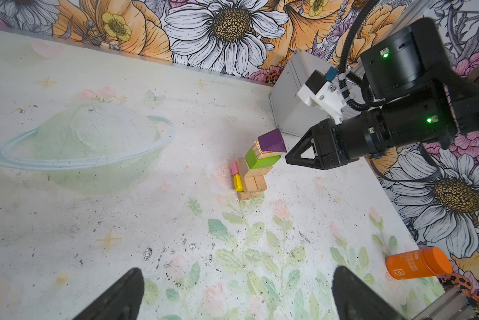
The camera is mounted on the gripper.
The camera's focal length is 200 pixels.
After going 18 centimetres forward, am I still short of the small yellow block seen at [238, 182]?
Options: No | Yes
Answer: Yes
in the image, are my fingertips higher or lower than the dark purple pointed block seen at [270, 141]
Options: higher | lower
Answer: lower
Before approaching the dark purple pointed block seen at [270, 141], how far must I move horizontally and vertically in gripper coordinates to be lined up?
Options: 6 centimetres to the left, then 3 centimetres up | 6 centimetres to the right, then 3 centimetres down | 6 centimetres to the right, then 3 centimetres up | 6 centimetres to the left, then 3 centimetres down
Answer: 6 centimetres to the right, then 3 centimetres down
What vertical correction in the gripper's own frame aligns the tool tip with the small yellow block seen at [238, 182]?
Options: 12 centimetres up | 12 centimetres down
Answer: 12 centimetres down
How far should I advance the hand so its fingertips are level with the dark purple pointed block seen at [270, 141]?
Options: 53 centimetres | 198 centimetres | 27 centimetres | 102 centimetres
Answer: 27 centimetres
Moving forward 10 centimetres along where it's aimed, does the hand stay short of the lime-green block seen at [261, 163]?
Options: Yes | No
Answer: Yes
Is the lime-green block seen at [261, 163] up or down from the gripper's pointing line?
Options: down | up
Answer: down
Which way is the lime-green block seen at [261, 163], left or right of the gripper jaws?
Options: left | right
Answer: right
